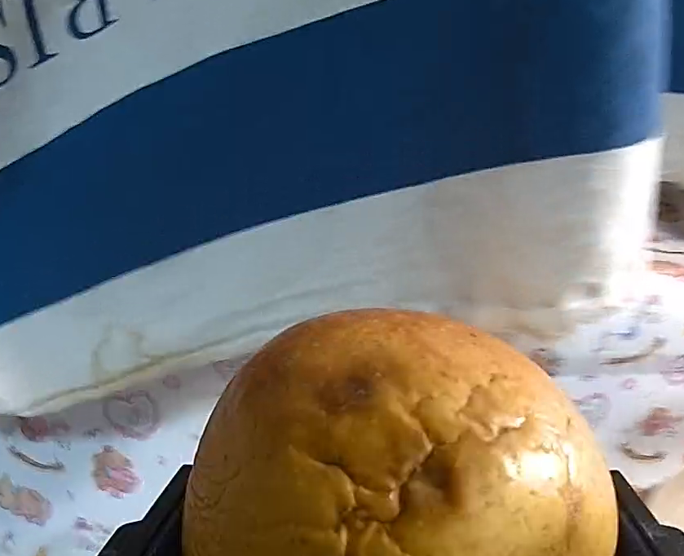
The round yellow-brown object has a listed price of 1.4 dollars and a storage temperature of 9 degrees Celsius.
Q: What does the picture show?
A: A shiny, wrinkled yellow-brown round object, likely a fruit, sits between dark gripper fingers in front of a white and blue fabric-like item on a patterned surface.
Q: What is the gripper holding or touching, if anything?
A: A wrinkled, yellow-brown round object
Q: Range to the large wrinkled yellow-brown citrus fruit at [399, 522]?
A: 6.0 cm
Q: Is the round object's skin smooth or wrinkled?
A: Its skin is wrinkled and creased in places.
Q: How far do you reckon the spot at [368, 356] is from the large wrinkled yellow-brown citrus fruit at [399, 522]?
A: 2.6 cm
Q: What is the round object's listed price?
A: Its listed price is 1.4 dollars.
